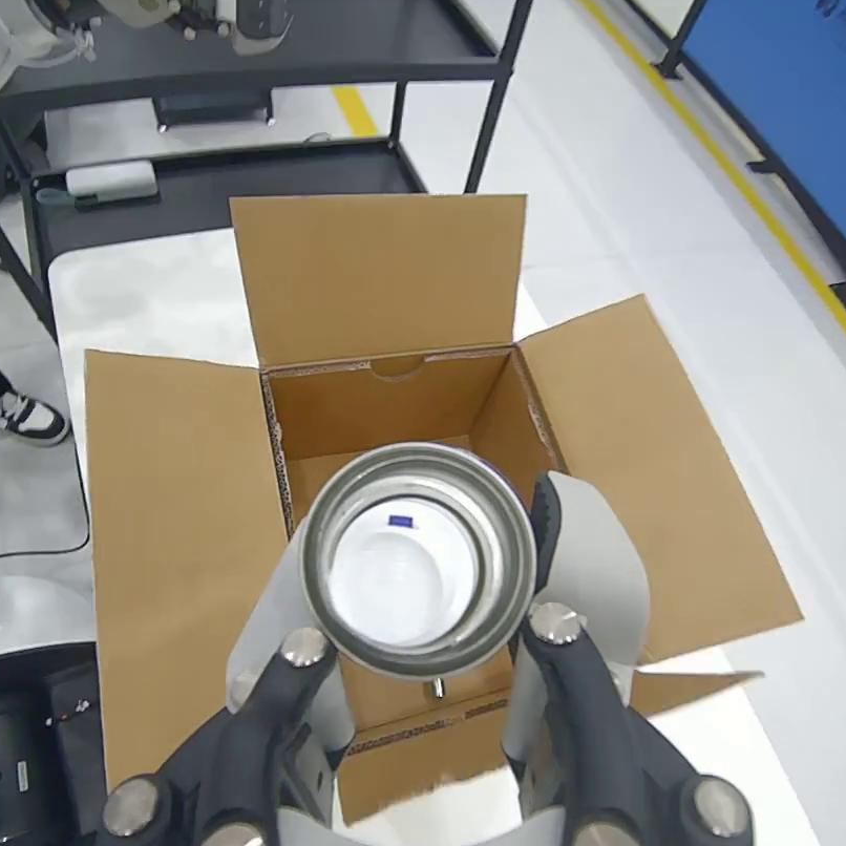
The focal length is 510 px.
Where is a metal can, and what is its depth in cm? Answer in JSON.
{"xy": [416, 541], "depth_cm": 9.9}
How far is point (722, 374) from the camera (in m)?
1.653
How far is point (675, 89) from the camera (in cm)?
236.4
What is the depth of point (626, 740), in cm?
7.3
